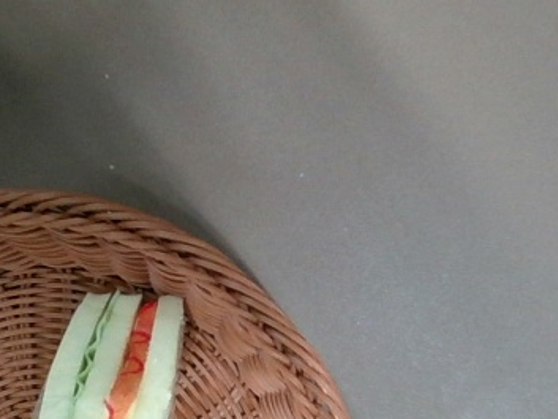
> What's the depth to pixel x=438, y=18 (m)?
0.270 m
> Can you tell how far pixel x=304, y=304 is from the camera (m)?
0.268 m
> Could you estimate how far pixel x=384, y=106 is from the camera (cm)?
27.0 cm
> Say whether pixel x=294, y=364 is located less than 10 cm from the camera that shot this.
No
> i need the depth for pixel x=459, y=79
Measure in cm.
27.0 cm
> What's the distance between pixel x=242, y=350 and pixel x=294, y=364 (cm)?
2.5 cm
